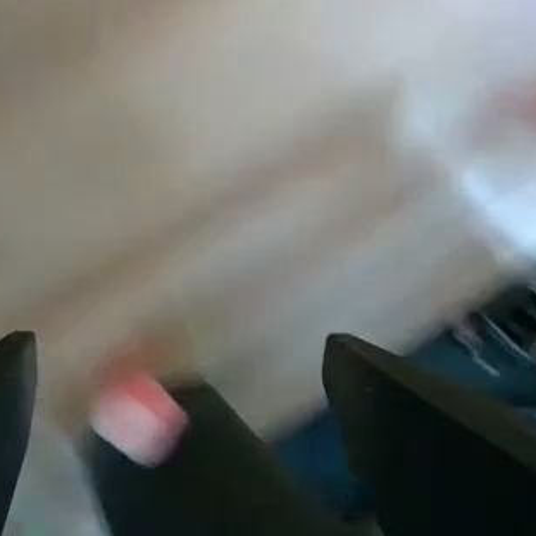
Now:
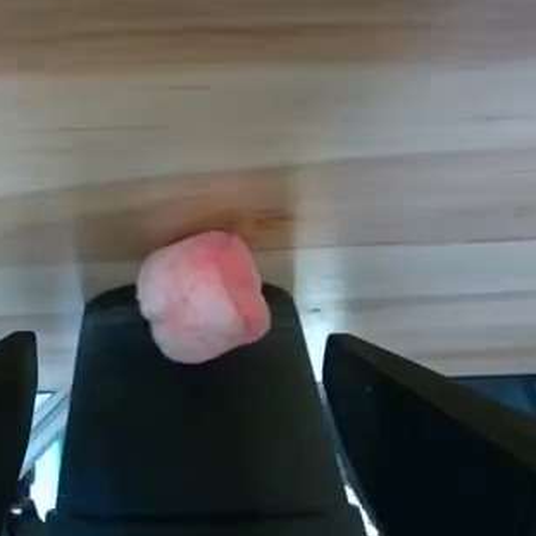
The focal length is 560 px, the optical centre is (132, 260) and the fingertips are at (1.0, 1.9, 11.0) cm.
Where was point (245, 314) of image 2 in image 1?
[165, 417]
